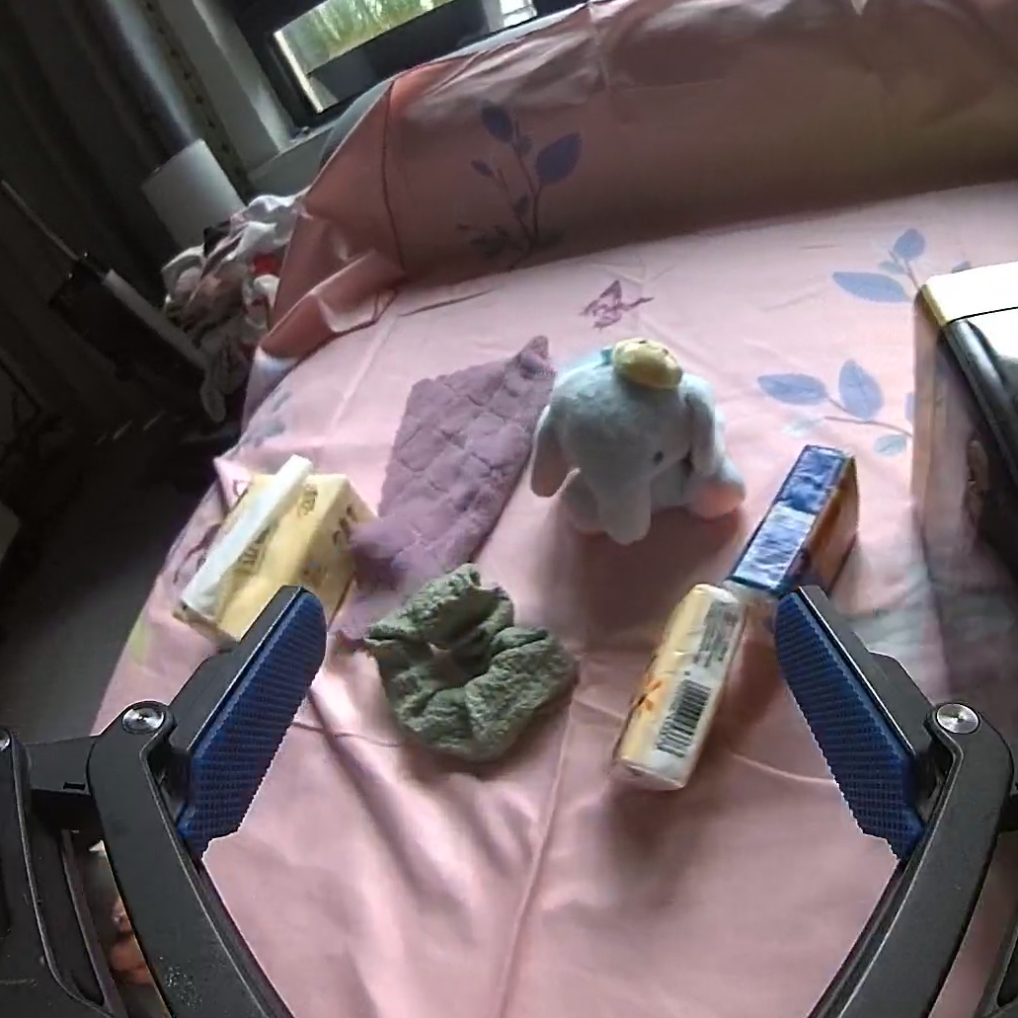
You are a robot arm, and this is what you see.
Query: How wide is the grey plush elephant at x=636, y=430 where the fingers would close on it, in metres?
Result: around 0.094 metres
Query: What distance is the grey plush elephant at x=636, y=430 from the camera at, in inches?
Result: around 9.8 inches
